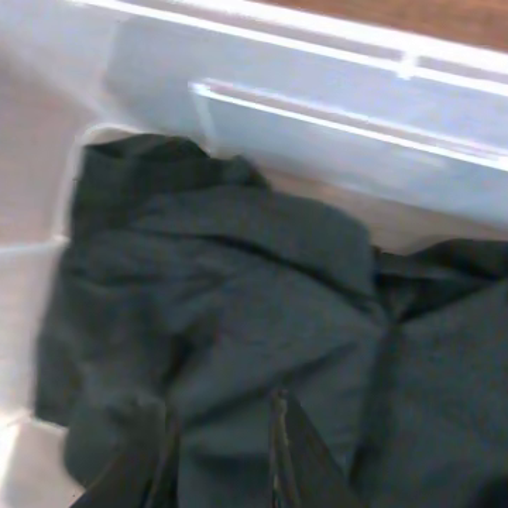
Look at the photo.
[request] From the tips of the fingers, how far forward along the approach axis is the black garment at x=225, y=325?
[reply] 3in
